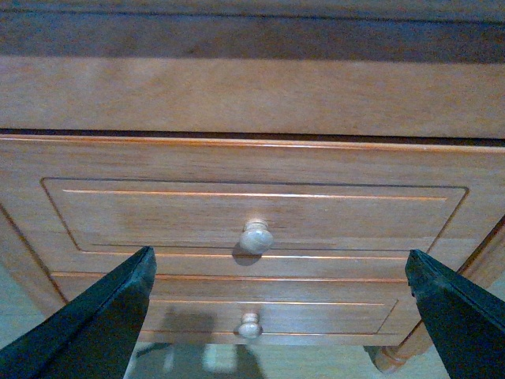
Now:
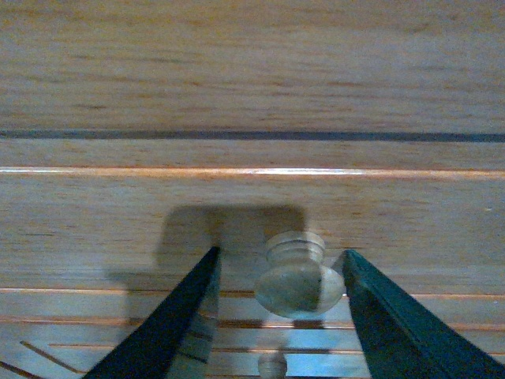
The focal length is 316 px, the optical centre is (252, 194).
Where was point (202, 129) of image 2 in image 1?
[223, 180]
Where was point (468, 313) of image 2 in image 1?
[348, 270]
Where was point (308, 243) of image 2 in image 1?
[260, 223]
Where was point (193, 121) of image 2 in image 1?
[220, 177]
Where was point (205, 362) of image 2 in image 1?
on the gripper
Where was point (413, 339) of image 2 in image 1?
on the gripper
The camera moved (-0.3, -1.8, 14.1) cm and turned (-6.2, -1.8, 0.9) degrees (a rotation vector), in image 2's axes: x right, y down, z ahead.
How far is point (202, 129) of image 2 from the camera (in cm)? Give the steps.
In image 1: (223, 180)
Lens distortion: small
With the camera's turn undone = (223, 180) rotated by (6.2, 1.8, -0.9) degrees = (232, 146)
Disparity in x = 232 − 202 = 30 px
Pixels from centre = 232 − 252 = -20 px
Depth = (focal length × move right − pixels from centre × move ahead) ÷ disparity = (316 × (-0.3) − (-20) × 14.1) ÷ 30 = (-94.8 − (-282)) ÷ 30 = 187.2 ÷ 30 = 6.2 cm
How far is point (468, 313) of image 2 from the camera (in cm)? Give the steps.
In image 1: (348, 270)
Lens distortion: small
With the camera's turn undone = (348, 270) rotated by (6.2, 1.8, -0.9) degrees = (358, 234)
Disparity in x = 358 − 468 = -110 px
Pixels from centre = 358 − 252 = 106 px
Depth = (focal length × move right − pixels from centre × move ahead) ÷ disparity = (316 × (-0.3) − 106 × 14.1) ÷ (-110) = (-94.8 − 1494.6) ÷ (-110) = -1589.4 ÷ (-110) = 14.4 cm
